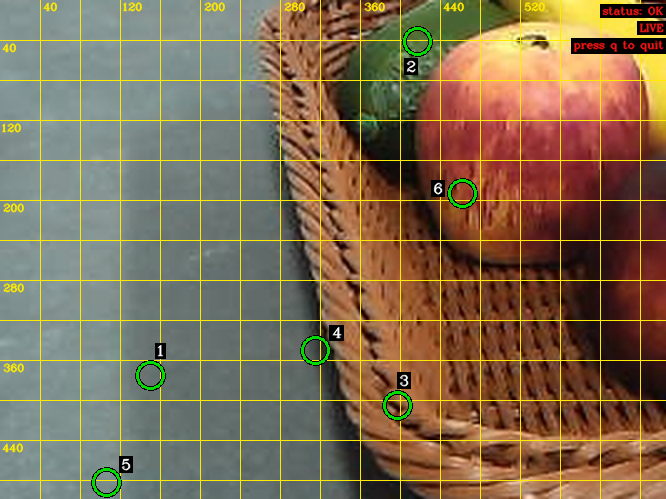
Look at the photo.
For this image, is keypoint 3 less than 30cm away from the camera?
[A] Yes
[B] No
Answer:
A
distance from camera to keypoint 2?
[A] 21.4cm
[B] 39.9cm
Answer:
B
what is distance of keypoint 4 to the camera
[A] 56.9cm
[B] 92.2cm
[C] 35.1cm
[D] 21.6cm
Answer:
C
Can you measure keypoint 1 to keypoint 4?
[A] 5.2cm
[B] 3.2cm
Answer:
A
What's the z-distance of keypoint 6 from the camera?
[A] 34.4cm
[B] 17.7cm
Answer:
A
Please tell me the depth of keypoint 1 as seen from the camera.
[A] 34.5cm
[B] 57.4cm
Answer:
A
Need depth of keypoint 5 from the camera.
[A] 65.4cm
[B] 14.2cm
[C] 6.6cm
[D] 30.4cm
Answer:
D
